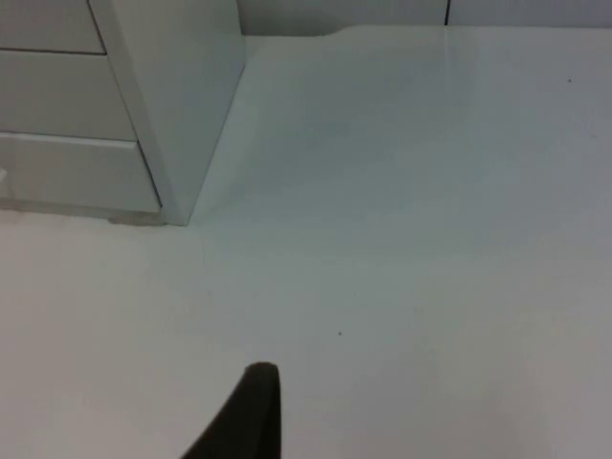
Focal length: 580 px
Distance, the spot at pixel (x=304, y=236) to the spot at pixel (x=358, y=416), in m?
The 3D distance between the spot at pixel (x=304, y=236) and the spot at pixel (x=358, y=416) comes to 0.170 metres.
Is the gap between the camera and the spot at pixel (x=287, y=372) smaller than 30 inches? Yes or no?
Yes.
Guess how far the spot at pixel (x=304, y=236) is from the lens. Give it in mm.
Looking through the camera, the spot at pixel (x=304, y=236) is about 509 millimetres away.
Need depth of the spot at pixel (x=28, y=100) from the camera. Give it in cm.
Looking through the camera, the spot at pixel (x=28, y=100) is about 43.1 centimetres away.
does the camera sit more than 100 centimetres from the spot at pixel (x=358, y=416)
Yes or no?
No.
